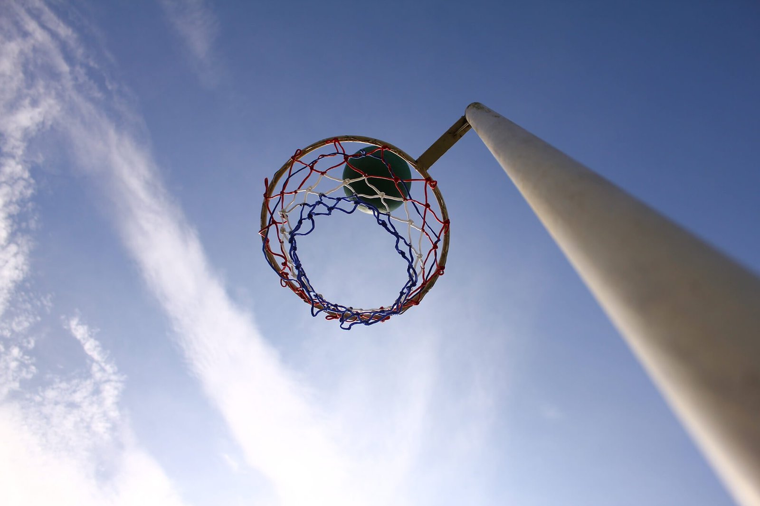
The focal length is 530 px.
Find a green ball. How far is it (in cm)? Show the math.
Location: (376, 180)
Endpoints: (349, 161), (408, 196)
Apparent span = √((408 - 349)² + (196 - 161)²) = 69 px
Physical span ≈ 21.8 cm
Distance from the camera = focal length × physical span / apparent span = 530 × 21.8 / 69 = 167.4 cm
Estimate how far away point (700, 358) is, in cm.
49.0
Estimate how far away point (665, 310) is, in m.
0.518
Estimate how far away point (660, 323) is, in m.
0.516
